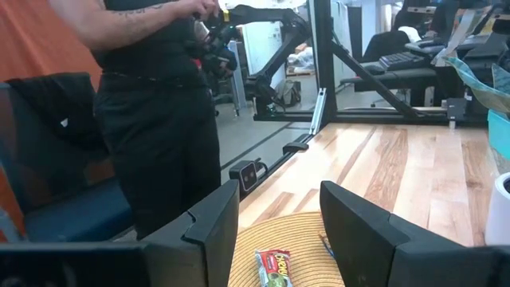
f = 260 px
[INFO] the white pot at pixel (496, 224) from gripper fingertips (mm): 298
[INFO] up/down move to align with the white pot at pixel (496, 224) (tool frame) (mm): 116 down
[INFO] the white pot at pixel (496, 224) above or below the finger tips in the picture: below
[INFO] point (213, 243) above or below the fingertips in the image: below
